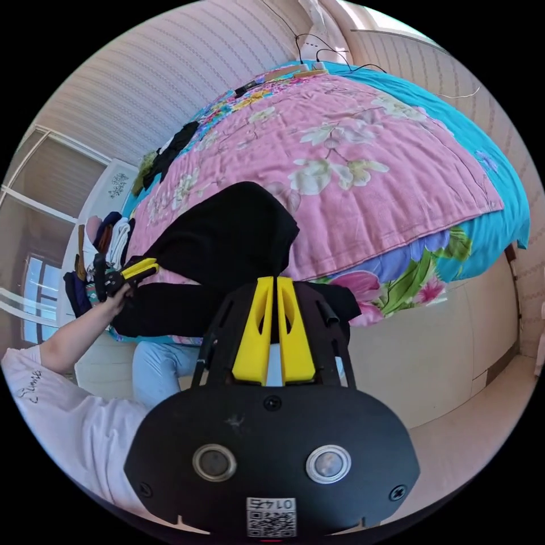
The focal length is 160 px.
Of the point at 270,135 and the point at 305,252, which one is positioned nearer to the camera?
the point at 305,252

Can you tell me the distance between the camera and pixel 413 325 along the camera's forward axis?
44.2 cm

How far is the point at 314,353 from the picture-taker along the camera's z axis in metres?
0.065

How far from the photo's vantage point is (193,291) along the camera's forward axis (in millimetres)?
282

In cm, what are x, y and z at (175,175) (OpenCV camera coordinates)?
(-39.5, -41.2, 49.0)

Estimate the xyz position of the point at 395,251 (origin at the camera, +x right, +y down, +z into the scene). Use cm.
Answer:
(13.6, -2.9, 14.5)

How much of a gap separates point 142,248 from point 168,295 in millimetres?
346

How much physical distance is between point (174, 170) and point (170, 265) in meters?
0.502

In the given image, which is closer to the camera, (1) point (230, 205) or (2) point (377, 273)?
(2) point (377, 273)

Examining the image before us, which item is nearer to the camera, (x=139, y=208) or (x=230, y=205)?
(x=230, y=205)

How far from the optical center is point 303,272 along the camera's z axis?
19.6cm

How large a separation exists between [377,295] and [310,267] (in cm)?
9.8

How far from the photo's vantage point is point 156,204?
20.91 inches

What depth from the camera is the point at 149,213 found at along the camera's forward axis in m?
0.553

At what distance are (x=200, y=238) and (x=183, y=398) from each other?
0.954 feet

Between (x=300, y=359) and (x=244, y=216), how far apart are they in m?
0.230

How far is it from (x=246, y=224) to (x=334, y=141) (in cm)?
21.2

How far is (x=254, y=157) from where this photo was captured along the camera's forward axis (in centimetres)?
27.6

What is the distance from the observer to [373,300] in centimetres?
18.7

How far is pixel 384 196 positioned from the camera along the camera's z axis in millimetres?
151

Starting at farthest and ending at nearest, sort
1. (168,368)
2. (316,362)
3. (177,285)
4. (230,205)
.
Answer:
(168,368), (177,285), (230,205), (316,362)

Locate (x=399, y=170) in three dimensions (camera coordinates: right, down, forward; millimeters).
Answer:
(168, -143, 142)

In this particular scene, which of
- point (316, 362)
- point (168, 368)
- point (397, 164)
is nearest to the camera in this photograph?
point (316, 362)
